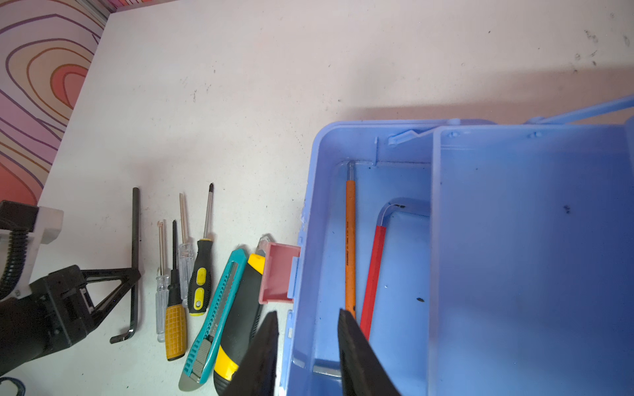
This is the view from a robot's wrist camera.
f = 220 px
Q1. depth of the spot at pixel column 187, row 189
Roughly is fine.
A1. 0.33 m

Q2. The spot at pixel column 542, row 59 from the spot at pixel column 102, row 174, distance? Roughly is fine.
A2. 0.64 m

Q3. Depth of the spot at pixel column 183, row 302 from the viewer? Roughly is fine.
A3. 0.28 m

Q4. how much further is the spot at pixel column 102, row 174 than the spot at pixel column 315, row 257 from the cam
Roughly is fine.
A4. 0.17 m

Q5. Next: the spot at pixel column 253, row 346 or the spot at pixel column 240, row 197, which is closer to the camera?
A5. The spot at pixel column 253, row 346

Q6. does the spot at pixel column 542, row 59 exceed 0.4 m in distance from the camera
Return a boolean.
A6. False

